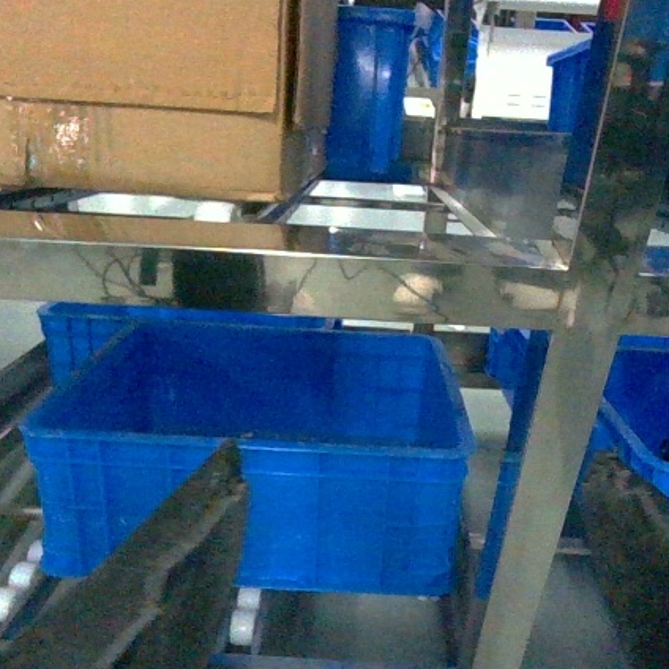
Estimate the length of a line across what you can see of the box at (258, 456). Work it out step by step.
True span: about 39.6 cm
Endpoints: (26, 443), (465, 469)
Span in the image = sqrt((465 - 26)^2 + (469 - 443)^2) = 440 px
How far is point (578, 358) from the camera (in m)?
0.335
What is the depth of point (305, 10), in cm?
36.4
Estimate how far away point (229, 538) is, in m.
0.087
